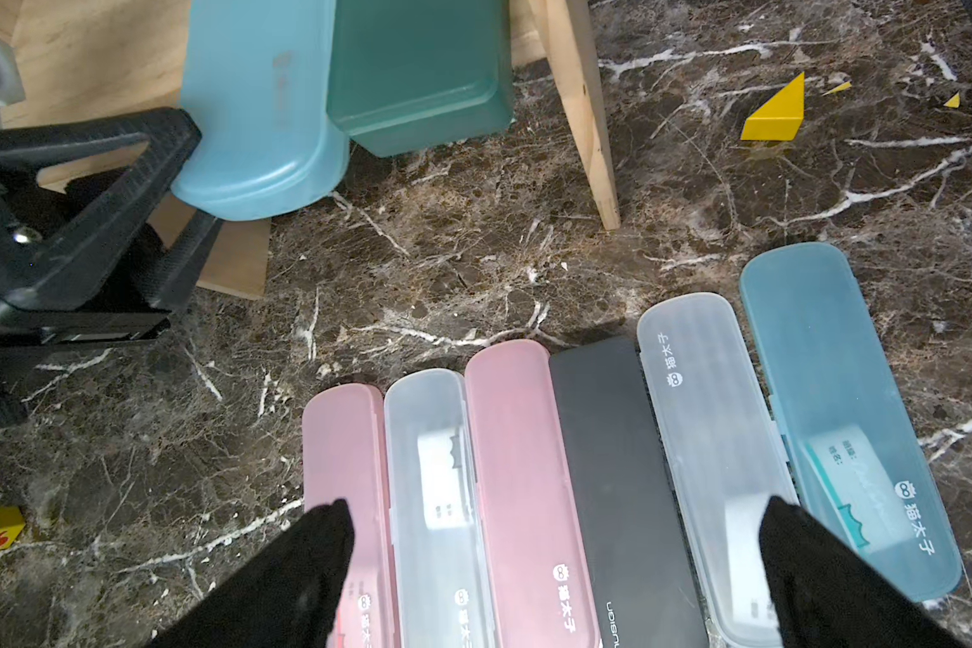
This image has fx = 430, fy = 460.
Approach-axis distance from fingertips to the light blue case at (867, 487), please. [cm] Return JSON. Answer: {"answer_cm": 12.7}
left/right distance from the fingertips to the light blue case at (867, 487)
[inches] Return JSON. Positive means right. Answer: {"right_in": 7.9}
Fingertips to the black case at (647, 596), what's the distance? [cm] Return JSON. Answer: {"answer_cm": 25.8}
